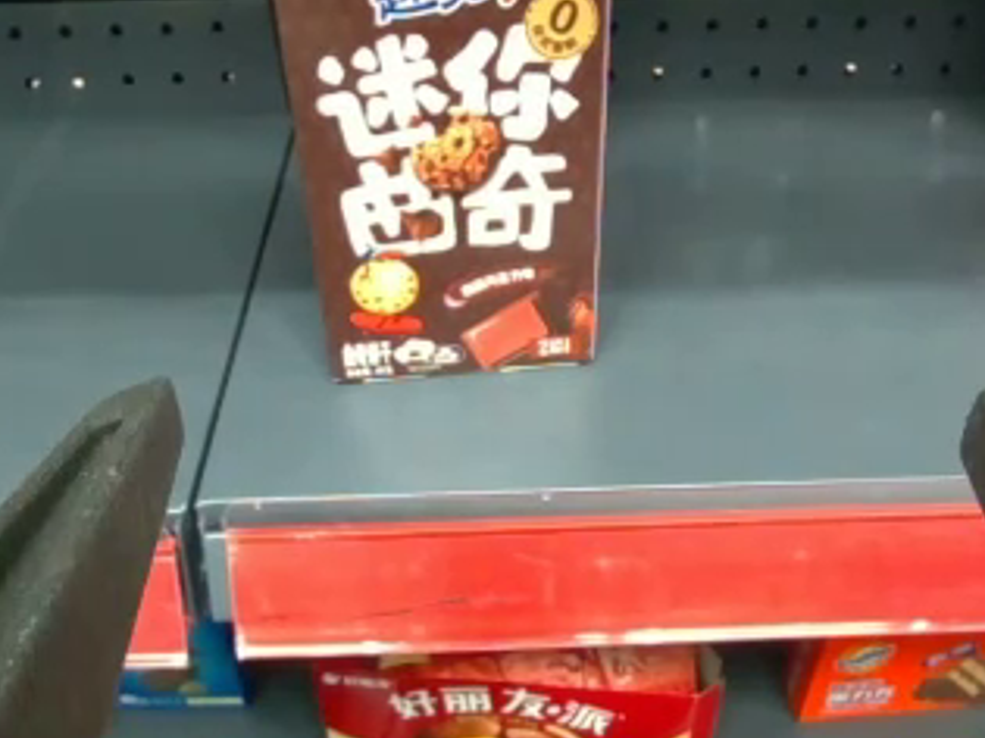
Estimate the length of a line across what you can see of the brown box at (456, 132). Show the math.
True size ≈ 8.5 cm
Opposite edges: (298, 132), (601, 132)
Size in the image = 601 − 298 = 303 px
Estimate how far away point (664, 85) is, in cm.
50.3
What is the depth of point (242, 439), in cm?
32.2
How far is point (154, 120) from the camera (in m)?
0.50
